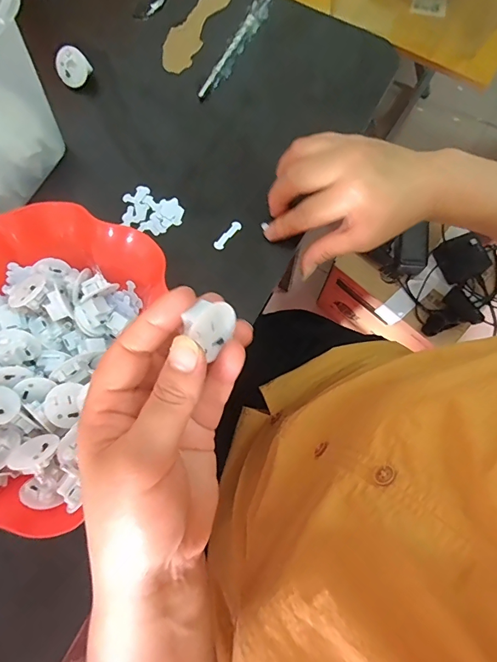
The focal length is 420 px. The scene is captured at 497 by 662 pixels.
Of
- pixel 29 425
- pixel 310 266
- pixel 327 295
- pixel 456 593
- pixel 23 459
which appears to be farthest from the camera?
pixel 327 295

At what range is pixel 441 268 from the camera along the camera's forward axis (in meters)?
0.825

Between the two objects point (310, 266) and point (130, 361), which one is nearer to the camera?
point (130, 361)

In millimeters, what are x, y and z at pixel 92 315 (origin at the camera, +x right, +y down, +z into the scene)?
(-125, -12, 334)

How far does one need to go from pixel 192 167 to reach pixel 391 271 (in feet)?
1.820

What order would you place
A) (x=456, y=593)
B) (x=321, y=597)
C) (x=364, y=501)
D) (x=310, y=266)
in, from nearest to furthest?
(x=456, y=593), (x=321, y=597), (x=364, y=501), (x=310, y=266)

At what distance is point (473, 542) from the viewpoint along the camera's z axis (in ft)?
0.639

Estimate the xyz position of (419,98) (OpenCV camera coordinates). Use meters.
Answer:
(0.517, -0.705, 1.264)

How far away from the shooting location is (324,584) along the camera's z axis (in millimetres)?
208

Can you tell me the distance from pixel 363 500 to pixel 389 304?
2.107 ft

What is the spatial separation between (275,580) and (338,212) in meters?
0.260

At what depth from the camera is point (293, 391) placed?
0.423m

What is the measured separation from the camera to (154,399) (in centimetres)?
19.2

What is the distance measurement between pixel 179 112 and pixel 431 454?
14.63 inches

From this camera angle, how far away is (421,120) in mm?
1291

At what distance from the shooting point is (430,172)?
32.8cm

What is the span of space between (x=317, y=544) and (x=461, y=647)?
0.254 feet

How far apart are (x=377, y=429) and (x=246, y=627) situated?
13.7 centimetres

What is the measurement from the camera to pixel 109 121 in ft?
1.325

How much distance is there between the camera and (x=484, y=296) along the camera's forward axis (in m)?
0.791

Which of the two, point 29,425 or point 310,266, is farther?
point 310,266

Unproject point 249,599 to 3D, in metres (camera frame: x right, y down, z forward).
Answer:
(0.000, 0.160, 0.249)

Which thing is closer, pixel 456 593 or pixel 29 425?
pixel 456 593
